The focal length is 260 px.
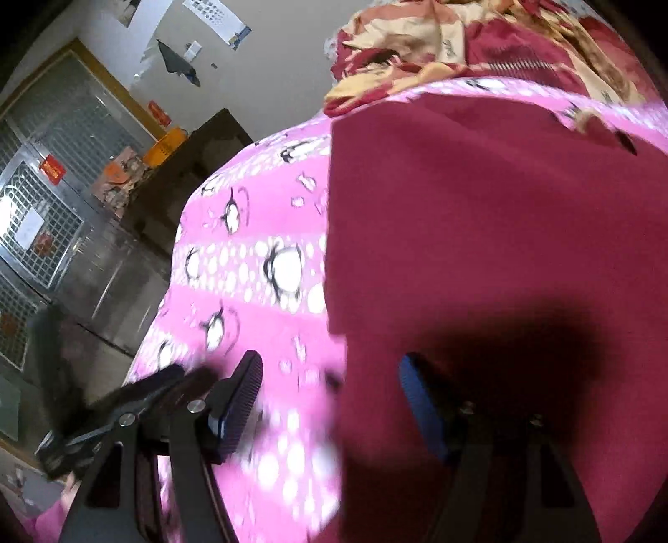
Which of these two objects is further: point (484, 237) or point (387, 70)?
point (387, 70)

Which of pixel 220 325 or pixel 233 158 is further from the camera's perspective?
pixel 233 158

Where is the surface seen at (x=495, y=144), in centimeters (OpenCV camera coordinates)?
(9.7, -8.3, 10.9)

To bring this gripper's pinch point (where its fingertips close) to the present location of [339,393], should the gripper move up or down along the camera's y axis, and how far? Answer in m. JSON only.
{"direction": "down", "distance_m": 0.030}

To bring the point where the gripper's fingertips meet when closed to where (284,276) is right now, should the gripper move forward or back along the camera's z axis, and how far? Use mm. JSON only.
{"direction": "forward", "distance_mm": 91}

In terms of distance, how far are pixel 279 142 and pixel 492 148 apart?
10.08 inches

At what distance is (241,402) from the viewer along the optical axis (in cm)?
8.3

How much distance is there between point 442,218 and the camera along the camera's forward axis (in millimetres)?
115

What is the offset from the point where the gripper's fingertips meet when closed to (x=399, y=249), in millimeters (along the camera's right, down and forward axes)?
(34, -56, -4)

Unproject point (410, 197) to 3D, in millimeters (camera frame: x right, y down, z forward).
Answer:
(44, -49, 129)

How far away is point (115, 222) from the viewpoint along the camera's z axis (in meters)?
1.536

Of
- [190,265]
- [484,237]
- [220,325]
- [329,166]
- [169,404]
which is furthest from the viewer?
[190,265]

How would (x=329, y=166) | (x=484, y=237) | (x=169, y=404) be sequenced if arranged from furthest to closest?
(x=329, y=166)
(x=169, y=404)
(x=484, y=237)

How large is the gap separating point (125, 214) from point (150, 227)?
45.8 cm

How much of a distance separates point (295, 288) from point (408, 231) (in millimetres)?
113

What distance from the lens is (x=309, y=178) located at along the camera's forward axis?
198 mm

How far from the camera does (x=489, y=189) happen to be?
104mm

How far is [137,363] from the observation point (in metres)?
0.321

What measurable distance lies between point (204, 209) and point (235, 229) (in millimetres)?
106

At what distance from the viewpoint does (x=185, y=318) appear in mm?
296

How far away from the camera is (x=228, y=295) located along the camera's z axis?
26.6 cm

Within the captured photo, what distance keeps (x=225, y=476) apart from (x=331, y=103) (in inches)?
17.56

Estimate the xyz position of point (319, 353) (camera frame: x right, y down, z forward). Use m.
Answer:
(-0.007, 0.046, 0.175)

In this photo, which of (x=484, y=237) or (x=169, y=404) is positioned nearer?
(x=484, y=237)

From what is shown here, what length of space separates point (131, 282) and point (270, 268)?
230.8cm

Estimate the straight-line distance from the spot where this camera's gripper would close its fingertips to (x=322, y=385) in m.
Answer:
0.042

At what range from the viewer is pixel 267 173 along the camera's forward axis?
0.236m
